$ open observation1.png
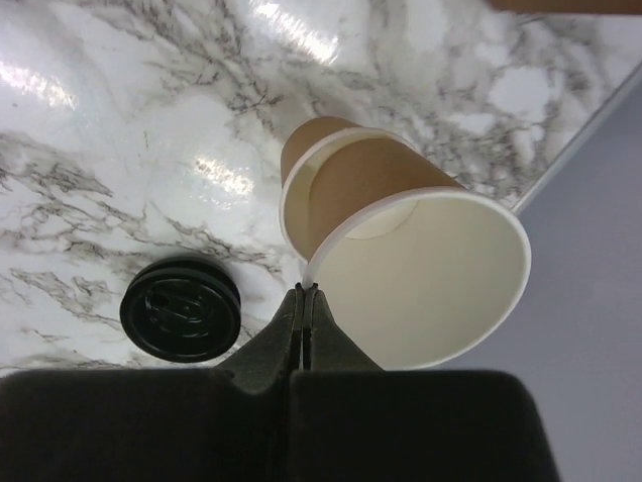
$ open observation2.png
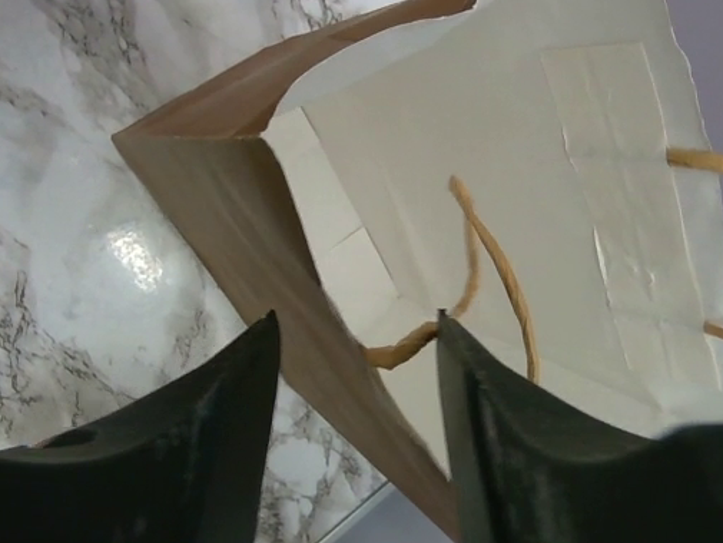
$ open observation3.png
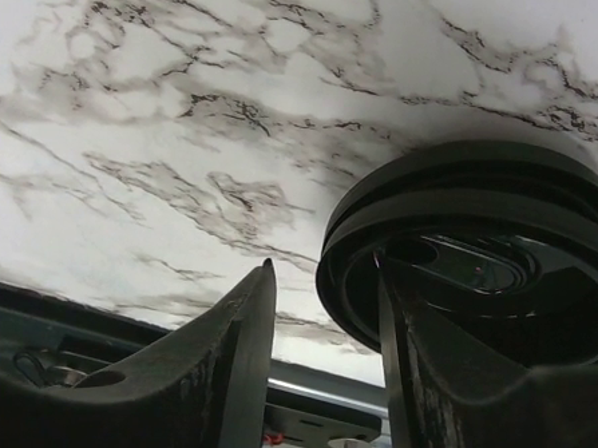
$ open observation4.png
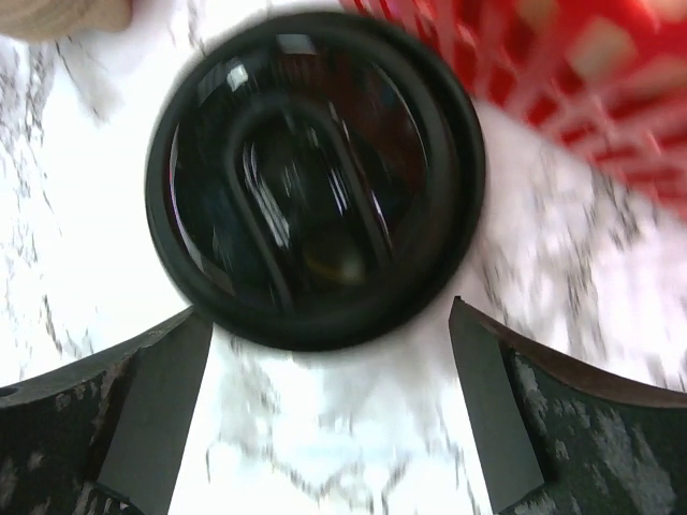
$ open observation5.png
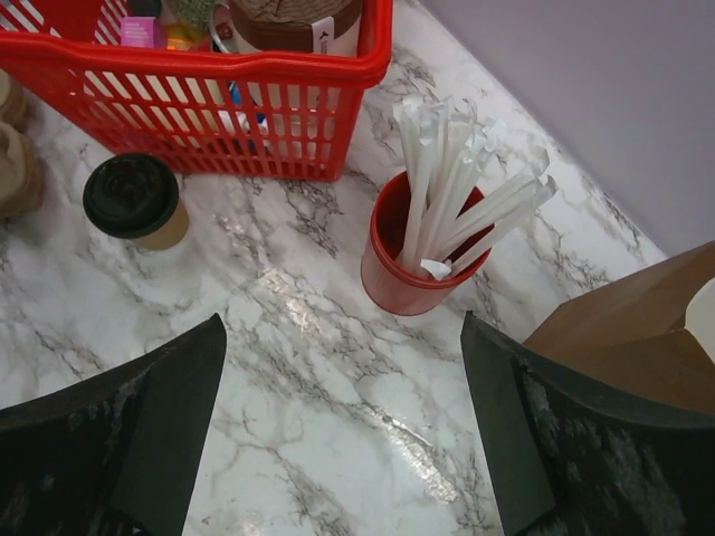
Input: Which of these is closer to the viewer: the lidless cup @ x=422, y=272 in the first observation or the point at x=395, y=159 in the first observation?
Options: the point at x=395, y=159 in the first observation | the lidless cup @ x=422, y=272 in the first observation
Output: the point at x=395, y=159 in the first observation
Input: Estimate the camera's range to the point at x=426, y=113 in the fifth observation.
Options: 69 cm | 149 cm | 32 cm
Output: 32 cm
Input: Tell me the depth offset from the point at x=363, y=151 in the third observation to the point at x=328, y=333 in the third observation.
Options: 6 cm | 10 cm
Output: 10 cm
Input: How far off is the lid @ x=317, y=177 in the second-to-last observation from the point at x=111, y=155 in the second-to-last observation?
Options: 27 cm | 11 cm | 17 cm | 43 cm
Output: 17 cm
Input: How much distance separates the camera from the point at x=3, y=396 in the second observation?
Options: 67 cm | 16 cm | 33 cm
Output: 33 cm
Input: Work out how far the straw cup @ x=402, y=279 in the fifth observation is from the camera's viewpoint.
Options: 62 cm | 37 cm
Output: 37 cm
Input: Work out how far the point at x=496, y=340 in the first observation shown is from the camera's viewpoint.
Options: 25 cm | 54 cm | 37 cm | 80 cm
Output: 37 cm
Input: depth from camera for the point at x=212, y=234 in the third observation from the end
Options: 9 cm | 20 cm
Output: 20 cm
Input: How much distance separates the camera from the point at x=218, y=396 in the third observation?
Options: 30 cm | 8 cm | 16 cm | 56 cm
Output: 8 cm
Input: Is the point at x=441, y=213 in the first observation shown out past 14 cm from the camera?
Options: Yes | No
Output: Yes
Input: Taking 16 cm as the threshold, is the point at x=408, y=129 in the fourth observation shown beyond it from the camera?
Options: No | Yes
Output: No
